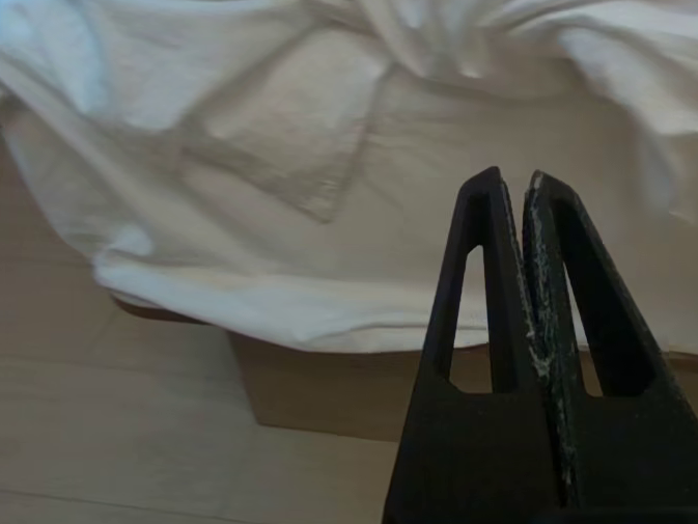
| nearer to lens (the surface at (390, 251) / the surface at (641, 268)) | the surface at (641, 268) |
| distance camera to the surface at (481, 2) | 392mm |
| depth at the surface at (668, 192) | 336mm |
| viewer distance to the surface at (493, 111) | 485mm |
